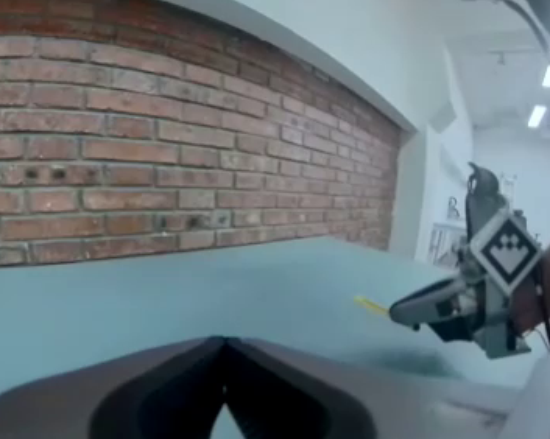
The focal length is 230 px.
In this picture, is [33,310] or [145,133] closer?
[33,310]

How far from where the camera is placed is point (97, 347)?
0.670 ft

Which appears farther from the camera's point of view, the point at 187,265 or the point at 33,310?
the point at 187,265

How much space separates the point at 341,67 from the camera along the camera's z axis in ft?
2.58

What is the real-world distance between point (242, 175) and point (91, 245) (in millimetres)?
461

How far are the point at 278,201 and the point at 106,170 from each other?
0.55 metres

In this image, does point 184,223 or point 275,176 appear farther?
point 275,176

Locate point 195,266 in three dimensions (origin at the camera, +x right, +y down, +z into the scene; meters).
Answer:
(-0.181, 0.111, 0.515)

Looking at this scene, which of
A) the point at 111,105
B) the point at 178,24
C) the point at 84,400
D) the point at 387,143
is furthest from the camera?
the point at 387,143

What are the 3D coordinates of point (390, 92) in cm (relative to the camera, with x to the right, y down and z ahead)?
(58.3, -61.3, 107.4)

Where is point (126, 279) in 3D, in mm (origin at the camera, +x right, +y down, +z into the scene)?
(-284, 118, 389)

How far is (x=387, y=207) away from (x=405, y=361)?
4.775ft

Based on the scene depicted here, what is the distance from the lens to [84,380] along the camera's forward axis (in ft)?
0.16

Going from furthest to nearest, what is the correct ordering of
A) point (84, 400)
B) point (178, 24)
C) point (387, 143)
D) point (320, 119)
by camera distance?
point (387, 143)
point (320, 119)
point (178, 24)
point (84, 400)

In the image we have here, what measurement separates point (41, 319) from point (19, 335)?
42 millimetres

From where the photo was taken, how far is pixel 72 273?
359 mm

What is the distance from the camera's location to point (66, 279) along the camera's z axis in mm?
329

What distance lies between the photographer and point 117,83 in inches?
16.45

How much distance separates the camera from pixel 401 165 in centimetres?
165.7

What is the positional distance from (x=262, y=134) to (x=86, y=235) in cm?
58.5

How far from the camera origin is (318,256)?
0.73 metres

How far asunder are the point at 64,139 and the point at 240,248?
0.55 meters

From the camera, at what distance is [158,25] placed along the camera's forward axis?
0.45 metres
